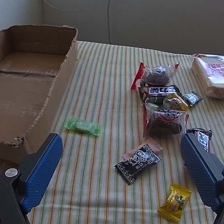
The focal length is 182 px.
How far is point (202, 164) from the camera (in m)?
0.077
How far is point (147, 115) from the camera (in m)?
0.242
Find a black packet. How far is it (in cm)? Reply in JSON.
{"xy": [138, 162], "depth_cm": 19.6}
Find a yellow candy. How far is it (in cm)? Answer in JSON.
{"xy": [174, 202], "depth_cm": 16.1}
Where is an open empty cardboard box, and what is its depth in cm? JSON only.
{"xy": [4, 89], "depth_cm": 26.1}
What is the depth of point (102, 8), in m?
0.684
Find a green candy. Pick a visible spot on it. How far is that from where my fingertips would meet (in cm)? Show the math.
Where the fingertips would meet: at (121, 134), depth ≈ 13.1 cm
Green candy: at (82, 126), depth ≈ 23.2 cm
Forward = object depth − fingertip depth = 23.2 − 13.1 = 10.1 cm
Right of the fingertips ≈ -5.1 cm
Down from the fingertips ≈ 1.7 cm
Distance = √(forward² + right² + down²) = √(10.1² + (-5.1)² + 1.7²) = 11.4 cm
